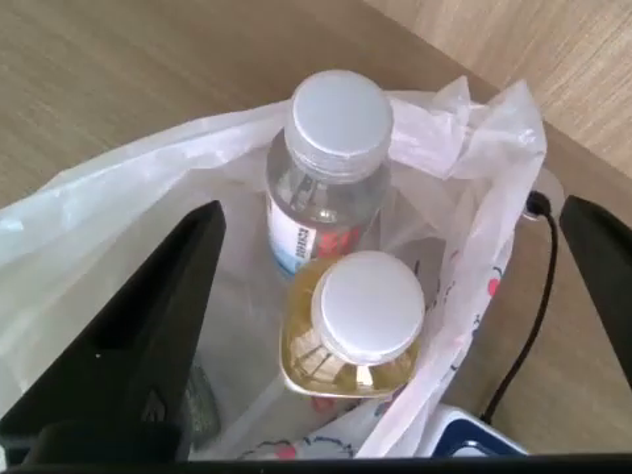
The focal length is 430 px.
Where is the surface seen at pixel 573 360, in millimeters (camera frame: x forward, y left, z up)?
(284, -180, -86)

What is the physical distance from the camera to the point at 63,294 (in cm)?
29.0

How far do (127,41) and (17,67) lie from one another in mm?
71

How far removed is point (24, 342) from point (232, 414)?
0.437 feet

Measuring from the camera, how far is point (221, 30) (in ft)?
1.102

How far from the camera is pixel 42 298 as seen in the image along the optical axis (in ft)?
0.921

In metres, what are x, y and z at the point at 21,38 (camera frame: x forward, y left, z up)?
(0.314, 0.201, 0.137)

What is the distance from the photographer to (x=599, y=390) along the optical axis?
280 mm

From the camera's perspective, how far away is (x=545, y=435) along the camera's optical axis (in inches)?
10.51

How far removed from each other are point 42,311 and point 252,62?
221mm

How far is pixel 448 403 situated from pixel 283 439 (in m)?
0.110

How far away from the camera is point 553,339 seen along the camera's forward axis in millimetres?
289

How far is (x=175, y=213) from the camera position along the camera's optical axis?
315mm

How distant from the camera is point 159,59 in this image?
12.66 inches
